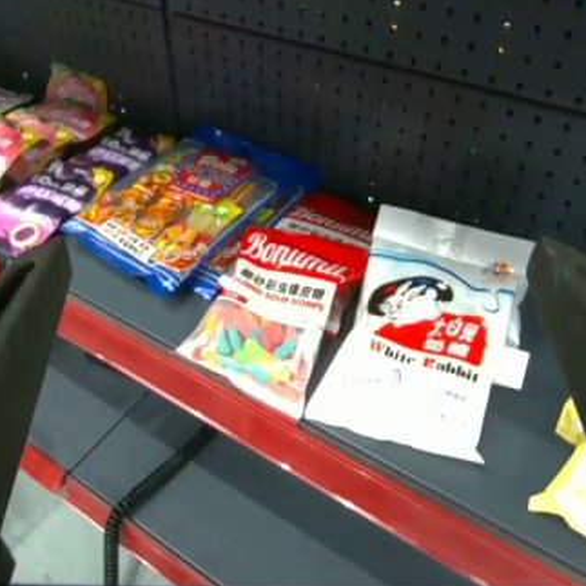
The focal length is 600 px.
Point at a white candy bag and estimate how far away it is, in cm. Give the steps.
Position in the image: (403, 390)
Opposite edges: (358, 312), (509, 356)
Apparent span = √((509 − 358)² + (356 − 312)²) = 157 px
True span ≈ 13.0 cm
Distance from the camera = focal length × true span / apparent span = 600 × 13.0 / 157 = 49.7 cm
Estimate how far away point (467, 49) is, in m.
0.538
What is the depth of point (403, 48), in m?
0.569
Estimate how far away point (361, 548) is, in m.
0.829
